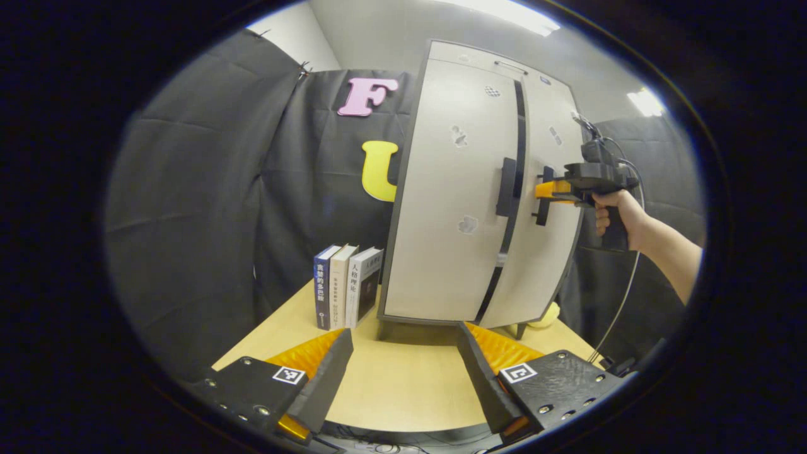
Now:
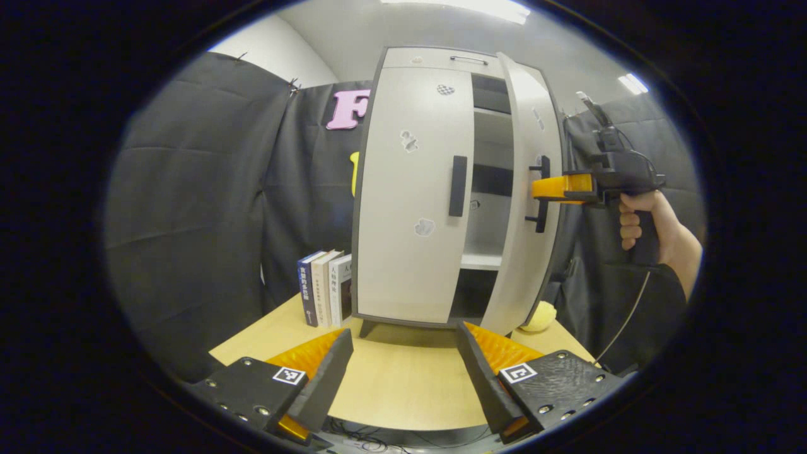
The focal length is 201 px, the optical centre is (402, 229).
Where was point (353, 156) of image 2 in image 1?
[366, 145]
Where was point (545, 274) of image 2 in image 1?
[563, 272]
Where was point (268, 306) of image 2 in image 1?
[260, 302]
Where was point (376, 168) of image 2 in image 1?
[423, 161]
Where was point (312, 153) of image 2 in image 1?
[320, 138]
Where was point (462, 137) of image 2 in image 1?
[507, 139]
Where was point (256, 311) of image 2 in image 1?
[249, 308]
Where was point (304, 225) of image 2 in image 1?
[305, 215]
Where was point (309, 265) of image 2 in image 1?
[328, 261]
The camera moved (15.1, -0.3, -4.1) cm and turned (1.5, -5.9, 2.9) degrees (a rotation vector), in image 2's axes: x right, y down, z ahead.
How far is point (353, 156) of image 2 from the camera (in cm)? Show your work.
In image 1: (366, 145)
Lens distortion: too large to triangulate
Estimated depth ≈ 98.8 cm
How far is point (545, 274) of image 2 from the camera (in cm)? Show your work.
In image 1: (563, 272)
Lens distortion: too large to triangulate
Estimated depth ≈ 45.4 cm
